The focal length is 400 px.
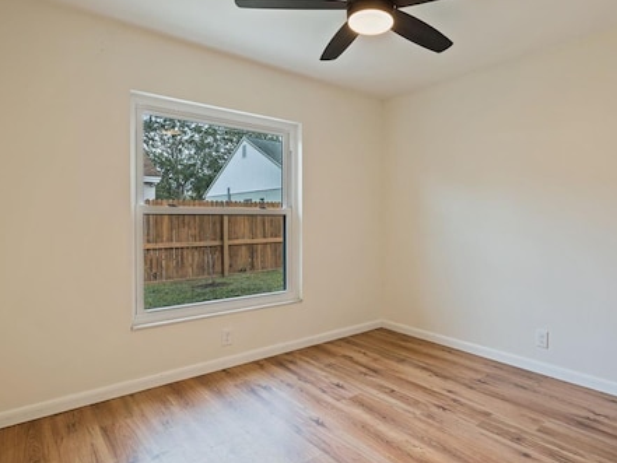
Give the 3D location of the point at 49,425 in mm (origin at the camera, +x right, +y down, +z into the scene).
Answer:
(-1437, 1095, 2551)

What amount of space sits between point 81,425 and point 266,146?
7.63ft

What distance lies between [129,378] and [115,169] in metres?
1.40

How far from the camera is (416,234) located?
3.90 metres

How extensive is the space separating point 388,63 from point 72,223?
8.26ft

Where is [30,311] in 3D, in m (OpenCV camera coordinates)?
(-1.59, 0.46, 2.62)

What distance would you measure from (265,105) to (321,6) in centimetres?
157

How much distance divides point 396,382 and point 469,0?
255 centimetres

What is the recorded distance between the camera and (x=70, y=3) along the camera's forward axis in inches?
102

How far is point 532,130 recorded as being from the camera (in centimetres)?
289

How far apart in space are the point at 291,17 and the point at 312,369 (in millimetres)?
2506

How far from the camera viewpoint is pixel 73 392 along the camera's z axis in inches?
108

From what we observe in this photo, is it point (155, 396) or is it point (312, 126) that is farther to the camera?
point (312, 126)

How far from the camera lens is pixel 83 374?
2.78m

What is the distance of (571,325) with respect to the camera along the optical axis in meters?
2.70

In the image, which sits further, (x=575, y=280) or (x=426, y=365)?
(x=426, y=365)

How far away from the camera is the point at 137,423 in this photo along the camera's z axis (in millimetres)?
2514

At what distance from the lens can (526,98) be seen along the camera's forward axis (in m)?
2.91

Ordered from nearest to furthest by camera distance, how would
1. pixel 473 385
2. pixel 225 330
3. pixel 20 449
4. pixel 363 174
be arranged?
pixel 20 449 < pixel 473 385 < pixel 225 330 < pixel 363 174

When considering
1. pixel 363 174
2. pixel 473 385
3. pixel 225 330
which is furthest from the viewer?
pixel 363 174

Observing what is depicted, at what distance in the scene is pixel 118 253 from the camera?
2880 millimetres

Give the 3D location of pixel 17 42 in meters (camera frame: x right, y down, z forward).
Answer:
(-1.65, -1.09, 2.54)
